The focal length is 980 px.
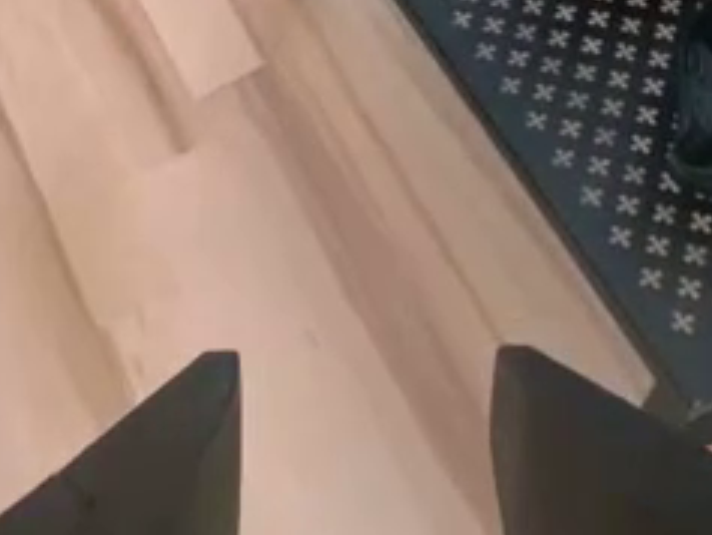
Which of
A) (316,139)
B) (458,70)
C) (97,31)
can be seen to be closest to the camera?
(458,70)

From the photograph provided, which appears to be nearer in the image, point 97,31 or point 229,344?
point 229,344

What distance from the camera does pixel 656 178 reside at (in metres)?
0.318

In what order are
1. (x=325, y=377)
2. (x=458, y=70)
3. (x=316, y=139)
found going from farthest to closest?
(x=316, y=139)
(x=325, y=377)
(x=458, y=70)

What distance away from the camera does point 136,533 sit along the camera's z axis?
0.064 m

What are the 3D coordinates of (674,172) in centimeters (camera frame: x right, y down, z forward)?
(9.4, -2.8, 29.6)

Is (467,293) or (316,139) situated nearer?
(467,293)

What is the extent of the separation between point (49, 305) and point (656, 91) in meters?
0.293

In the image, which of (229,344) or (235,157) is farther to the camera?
(235,157)

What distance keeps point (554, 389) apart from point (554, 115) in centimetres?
24.7

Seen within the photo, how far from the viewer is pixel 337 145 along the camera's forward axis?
485mm

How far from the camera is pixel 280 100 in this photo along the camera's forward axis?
1.632ft

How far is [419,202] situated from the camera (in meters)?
0.469

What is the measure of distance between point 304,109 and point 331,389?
14.6 cm

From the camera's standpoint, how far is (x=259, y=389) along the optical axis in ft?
1.448

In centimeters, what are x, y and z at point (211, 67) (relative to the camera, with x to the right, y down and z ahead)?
(-7.7, -10.6, 50.8)

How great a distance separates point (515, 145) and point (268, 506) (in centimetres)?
19.4

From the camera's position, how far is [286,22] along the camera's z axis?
1.690ft

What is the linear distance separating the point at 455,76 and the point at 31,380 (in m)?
0.248

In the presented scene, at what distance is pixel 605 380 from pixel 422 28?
0.177m

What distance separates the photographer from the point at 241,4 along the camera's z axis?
522mm

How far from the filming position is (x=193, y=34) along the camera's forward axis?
518 mm

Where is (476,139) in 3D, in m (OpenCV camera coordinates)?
(0.057, -0.063, 0.480)
